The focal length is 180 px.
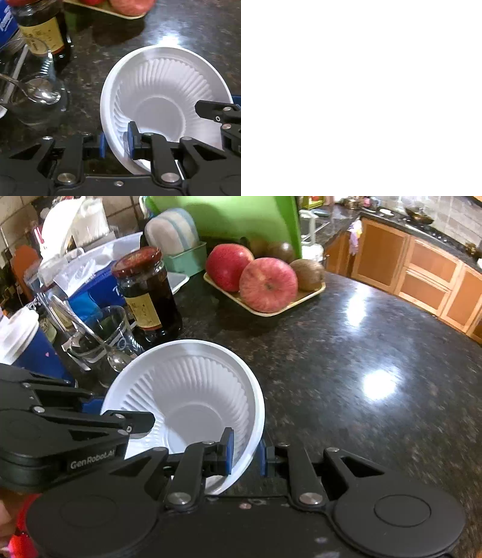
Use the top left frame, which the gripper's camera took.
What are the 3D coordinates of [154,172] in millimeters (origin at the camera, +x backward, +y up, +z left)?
(-68, -31, -14)

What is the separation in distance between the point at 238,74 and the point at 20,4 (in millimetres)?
338

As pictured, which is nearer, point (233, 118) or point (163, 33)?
point (233, 118)

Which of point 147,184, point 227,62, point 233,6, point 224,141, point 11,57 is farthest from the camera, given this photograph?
point 233,6

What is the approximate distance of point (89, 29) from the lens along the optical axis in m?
0.284

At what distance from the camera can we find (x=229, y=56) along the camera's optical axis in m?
0.276

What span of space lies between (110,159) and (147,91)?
0.089 meters

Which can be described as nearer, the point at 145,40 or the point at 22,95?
the point at 22,95

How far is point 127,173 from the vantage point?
0.191 meters

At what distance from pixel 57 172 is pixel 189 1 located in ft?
1.376

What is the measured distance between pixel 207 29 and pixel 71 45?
0.262 m

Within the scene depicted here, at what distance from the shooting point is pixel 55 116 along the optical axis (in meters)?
0.206

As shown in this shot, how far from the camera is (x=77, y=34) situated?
0.278 meters

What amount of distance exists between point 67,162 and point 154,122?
5.04 inches

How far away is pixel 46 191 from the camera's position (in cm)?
5.2

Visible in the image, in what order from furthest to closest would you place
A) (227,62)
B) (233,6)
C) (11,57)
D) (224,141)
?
(233,6) → (227,62) → (11,57) → (224,141)

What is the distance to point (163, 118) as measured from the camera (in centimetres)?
18.5

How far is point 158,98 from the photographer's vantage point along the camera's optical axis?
188 millimetres

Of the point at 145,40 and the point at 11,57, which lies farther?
the point at 145,40

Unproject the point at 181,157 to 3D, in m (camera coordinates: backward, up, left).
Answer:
(-0.089, -0.033, -0.034)

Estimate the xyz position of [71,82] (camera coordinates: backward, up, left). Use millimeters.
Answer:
(-238, 21, 68)

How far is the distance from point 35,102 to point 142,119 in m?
0.122

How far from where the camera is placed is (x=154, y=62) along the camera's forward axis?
0.551ft
